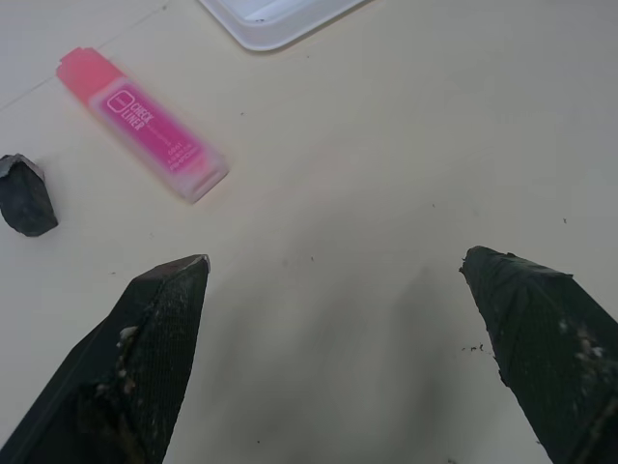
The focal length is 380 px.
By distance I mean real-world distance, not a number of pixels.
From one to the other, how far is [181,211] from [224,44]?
0.339 ft

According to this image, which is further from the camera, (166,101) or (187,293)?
(166,101)

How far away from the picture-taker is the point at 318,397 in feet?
0.42

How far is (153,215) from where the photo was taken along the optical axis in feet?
0.55

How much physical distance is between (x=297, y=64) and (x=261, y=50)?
0.90 inches

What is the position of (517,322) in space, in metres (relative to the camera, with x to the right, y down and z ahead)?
(0.043, 0.018, 0.078)

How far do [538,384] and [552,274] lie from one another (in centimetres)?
2.2

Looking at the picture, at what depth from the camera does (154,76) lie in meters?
0.20

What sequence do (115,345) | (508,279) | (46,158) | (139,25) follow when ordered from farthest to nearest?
(139,25), (46,158), (508,279), (115,345)

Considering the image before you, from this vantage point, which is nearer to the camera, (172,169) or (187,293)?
(187,293)

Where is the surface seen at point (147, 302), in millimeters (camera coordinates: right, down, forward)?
(-29, 12, 69)

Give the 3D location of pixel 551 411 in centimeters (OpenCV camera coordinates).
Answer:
(4.4, 3.2, 6.8)

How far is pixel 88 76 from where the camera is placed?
0.615 feet

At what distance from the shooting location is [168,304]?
7.4 cm

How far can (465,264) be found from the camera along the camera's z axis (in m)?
0.10

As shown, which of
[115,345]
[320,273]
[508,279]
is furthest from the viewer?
[320,273]

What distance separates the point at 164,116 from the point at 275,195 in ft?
0.21

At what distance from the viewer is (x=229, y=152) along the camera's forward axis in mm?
178

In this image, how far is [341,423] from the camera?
12.5 cm

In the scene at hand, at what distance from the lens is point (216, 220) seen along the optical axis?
0.16 metres

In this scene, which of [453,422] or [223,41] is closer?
[453,422]

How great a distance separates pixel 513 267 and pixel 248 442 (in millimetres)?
92

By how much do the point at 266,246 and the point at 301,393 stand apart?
0.06 meters
